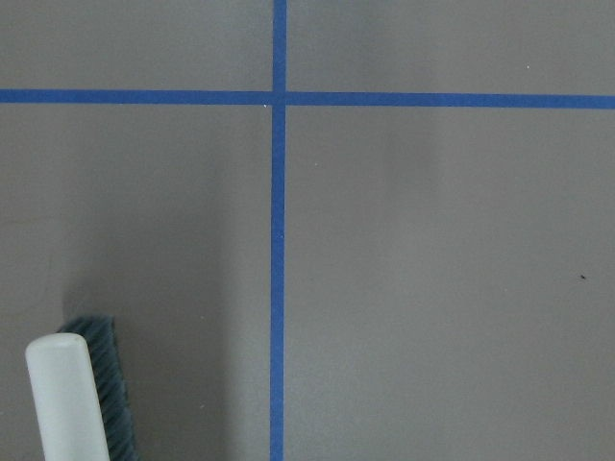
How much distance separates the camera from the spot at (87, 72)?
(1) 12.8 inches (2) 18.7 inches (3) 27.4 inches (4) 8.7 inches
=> 1
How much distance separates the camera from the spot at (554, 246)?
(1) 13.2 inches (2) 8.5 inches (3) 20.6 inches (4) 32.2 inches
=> 1
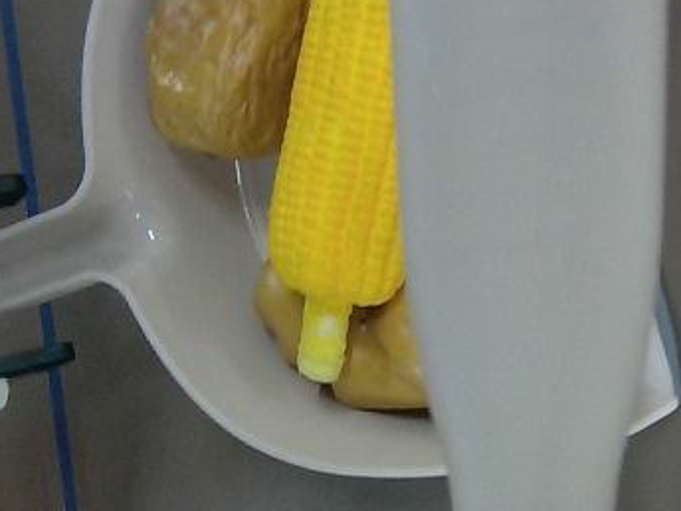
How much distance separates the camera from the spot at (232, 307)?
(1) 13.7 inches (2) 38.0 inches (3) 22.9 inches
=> 1
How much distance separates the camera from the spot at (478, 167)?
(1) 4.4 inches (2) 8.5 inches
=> 1
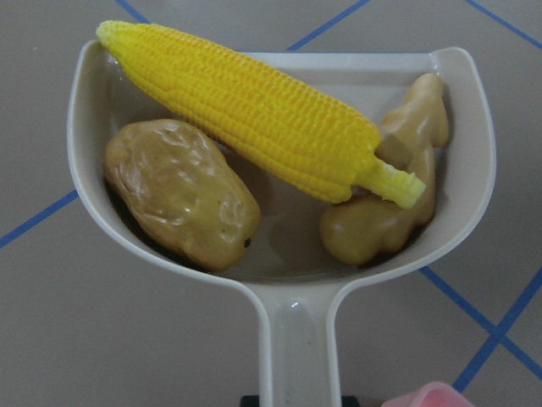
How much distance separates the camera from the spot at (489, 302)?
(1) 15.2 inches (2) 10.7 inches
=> 1
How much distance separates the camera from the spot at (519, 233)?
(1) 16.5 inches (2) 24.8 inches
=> 1
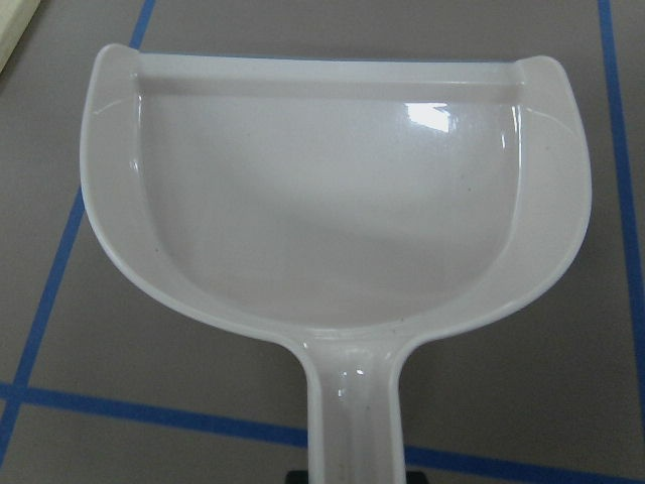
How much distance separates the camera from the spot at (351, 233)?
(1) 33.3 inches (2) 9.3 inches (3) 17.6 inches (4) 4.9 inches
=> 2
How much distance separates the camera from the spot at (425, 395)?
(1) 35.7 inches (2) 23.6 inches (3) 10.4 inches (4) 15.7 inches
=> 3
